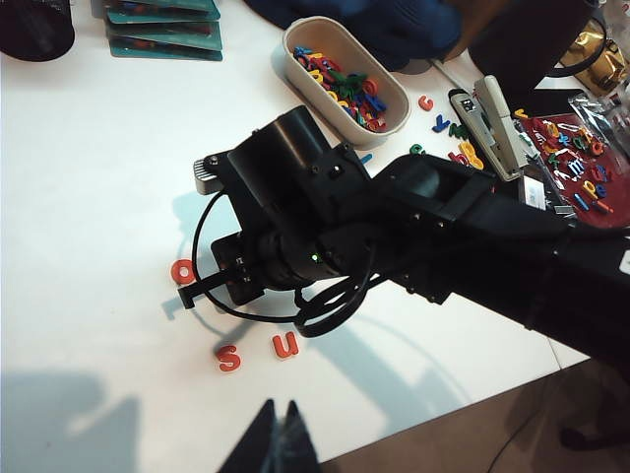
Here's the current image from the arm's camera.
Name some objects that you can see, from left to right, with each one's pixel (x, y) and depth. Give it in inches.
1. black mesh cup: [30, 30], 17.9 in
2. teal plastic packet: [119, 46], 20.4 in
3. teal plastic packet: [206, 35], 22.0 in
4. red letter: [230, 361], 16.7 in
5. red letter: [283, 353], 17.5 in
6. beige plastic container: [324, 34], 24.1 in
7. gray stapler: [487, 118], 26.8 in

